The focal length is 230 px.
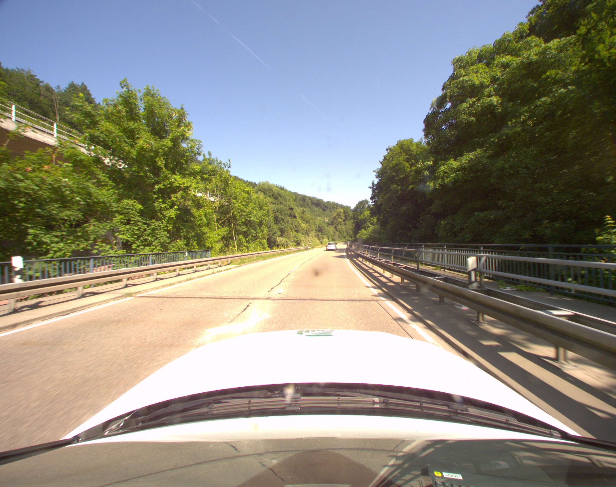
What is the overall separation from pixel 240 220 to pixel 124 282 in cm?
1904

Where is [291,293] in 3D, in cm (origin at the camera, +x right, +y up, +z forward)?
(-65, -157, 710)

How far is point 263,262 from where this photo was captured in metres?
17.7

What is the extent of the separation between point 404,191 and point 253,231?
2098 cm

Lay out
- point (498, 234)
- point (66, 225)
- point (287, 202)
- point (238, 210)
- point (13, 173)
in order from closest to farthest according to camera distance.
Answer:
point (13, 173), point (66, 225), point (498, 234), point (238, 210), point (287, 202)

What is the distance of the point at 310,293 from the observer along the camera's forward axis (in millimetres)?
7123

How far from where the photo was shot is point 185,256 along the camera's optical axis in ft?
40.5

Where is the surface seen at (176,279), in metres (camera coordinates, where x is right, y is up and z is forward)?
(-5.29, -1.45, 8.99)

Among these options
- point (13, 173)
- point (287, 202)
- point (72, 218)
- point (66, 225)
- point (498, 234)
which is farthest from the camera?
point (287, 202)

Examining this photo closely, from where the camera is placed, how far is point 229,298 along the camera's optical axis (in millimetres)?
6289

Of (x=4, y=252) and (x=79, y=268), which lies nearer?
(x=4, y=252)

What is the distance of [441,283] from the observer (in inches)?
181

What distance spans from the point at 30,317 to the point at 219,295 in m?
3.60

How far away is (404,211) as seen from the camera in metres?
26.1

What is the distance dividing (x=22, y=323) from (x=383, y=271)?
35.4ft

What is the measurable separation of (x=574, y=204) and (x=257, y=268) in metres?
15.8

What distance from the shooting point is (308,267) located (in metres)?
14.3

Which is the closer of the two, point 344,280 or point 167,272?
point 344,280

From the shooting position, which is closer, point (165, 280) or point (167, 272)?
point (165, 280)

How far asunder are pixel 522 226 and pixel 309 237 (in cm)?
5405

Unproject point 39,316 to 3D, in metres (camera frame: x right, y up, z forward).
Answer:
(-5.41, -1.45, 4.56)

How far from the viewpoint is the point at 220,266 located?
13836 millimetres

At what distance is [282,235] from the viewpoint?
5471 cm
